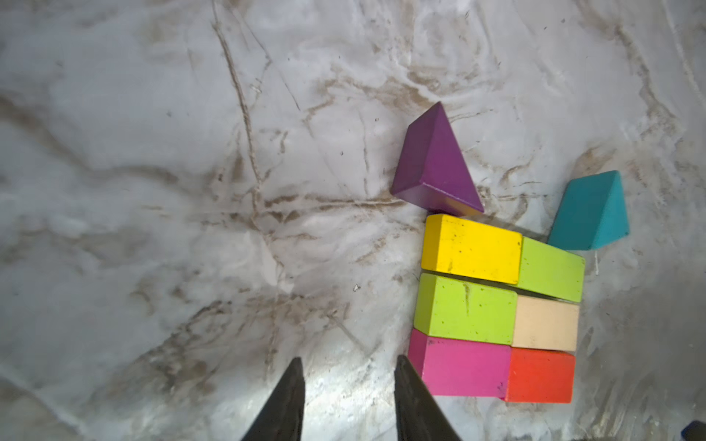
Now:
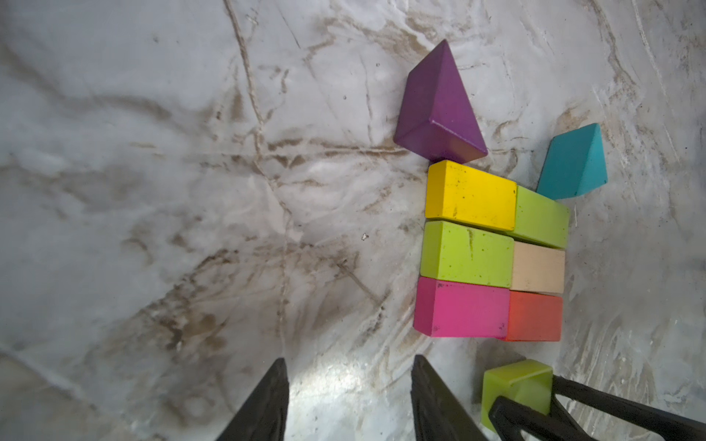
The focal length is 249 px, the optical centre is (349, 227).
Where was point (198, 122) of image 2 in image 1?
[201, 184]
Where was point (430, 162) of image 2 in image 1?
[428, 212]
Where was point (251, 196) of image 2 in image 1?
[246, 250]
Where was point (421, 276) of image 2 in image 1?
[414, 328]
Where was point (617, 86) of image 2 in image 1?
[652, 121]
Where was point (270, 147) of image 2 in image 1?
[267, 204]
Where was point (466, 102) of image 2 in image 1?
[460, 161]
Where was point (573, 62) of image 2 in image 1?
[596, 100]
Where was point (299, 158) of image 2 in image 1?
[294, 213]
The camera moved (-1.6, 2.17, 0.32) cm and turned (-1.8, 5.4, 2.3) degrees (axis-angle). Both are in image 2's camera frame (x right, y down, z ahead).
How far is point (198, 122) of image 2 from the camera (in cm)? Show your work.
Same point in image 1: (201, 184)
Lens distortion: small
With the camera's turn undone = (201, 184) rotated by (1.8, -5.4, -2.3) degrees = (164, 180)
Parallax in y = 180 − 122 = 58 px
Pixels from centre = 180 − 227 = -47 px
Depth = (focal length × move down − pixels from centre × move ahead) / parallax = (249 × 2.17 − (-47) × 0.32) / 58 = (540.33 − (-15.04)) / 58 = 555.37 / 58 = 9.6 cm
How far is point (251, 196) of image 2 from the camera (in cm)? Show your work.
Same point in image 1: (246, 250)
Lens distortion: small
With the camera's turn undone = (246, 250) rotated by (1.8, -5.4, -2.3) degrees = (219, 248)
Parallax in y = 248 − 196 = 52 px
Pixels from centre = 248 − 227 = 21 px
Depth = (focal length × move down − pixels from centre × move ahead) / parallax = (249 × 2.17 − 21 × 0.32) / 52 = (540.33 − 6.72) / 52 = 533.61 / 52 = 10.3 cm
